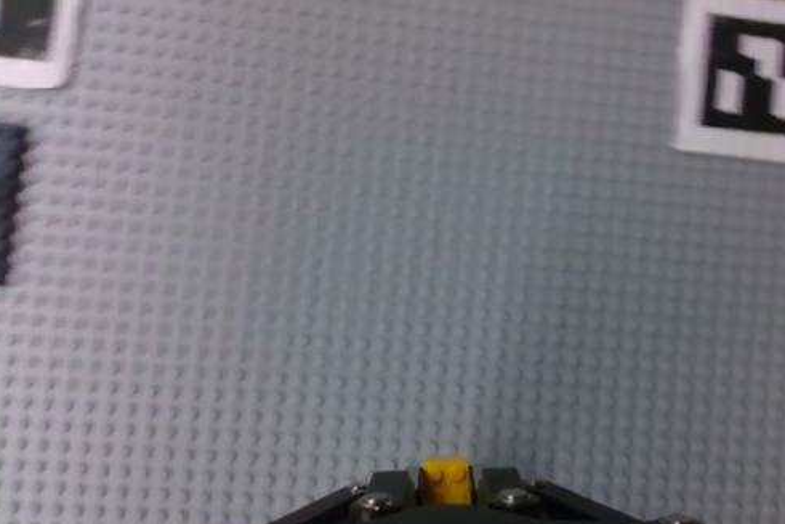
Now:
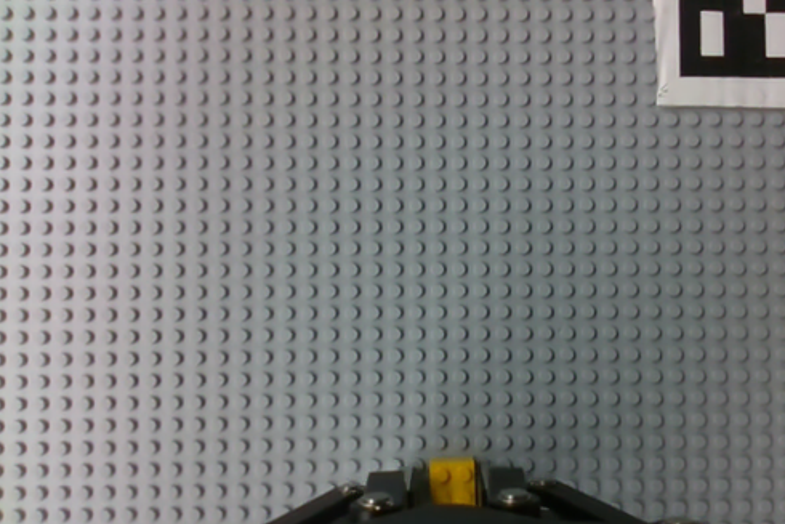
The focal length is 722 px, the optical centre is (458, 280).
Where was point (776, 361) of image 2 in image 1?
[754, 380]
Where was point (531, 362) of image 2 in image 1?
[543, 364]
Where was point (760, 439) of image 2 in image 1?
[734, 448]
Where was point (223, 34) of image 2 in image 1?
[296, 46]
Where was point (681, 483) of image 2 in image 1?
[664, 480]
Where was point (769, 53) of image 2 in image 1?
[777, 114]
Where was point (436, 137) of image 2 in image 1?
[478, 157]
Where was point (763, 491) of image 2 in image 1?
[733, 493]
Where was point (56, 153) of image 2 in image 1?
[136, 138]
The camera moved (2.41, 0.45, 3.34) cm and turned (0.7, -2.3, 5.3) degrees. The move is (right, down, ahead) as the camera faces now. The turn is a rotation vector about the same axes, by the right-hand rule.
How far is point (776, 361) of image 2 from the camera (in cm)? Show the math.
In image 1: (754, 380)
Lens distortion: small
Without the rotation = (754, 380) rotated by (-0.7, 2.3, -5.3) degrees = (798, 361)
Shift in x = 798 − 776 = 22 px
Pixels from centre = 798 − 458 = 340 px
Depth = (focal length × move right − pixels from centre × move ahead) / shift = (722 × 2.41 − 340 × 3.34) / 22 = (1740.02 − 1135.6) / 22 = 604.42 / 22 = 27.5 cm
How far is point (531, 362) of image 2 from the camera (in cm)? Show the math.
In image 1: (543, 364)
Lens distortion: small
Without the rotation = (543, 364) rotated by (-0.7, 2.3, -5.3) degrees = (581, 364)
Shift in x = 581 − 531 = 50 px
Pixels from centre = 581 − 458 = 123 px
Depth = (focal length × move right − pixels from centre × move ahead) / shift = (722 × 2.41 − 123 × 3.34) / 50 = (1740.02 − 410.82) / 50 = 1329.2 / 50 = 26.6 cm
